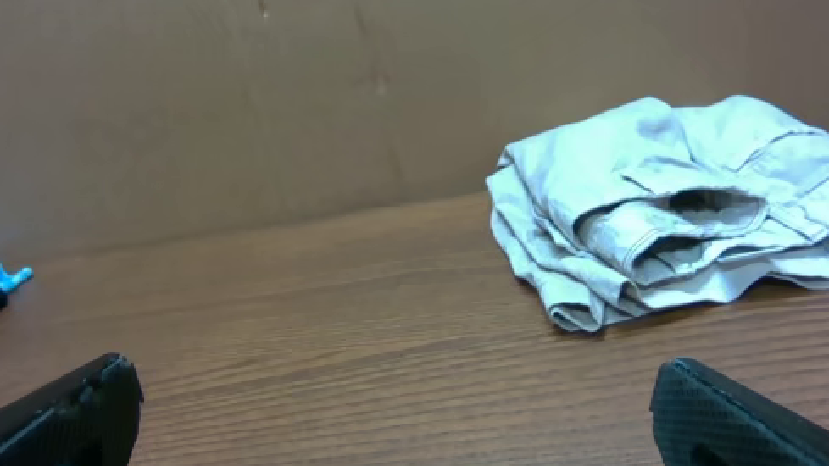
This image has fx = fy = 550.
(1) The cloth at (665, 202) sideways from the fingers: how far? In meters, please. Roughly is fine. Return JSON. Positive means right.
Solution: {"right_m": 0.21}
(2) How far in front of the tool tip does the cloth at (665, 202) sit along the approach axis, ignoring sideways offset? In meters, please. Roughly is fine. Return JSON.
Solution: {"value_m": 0.31}
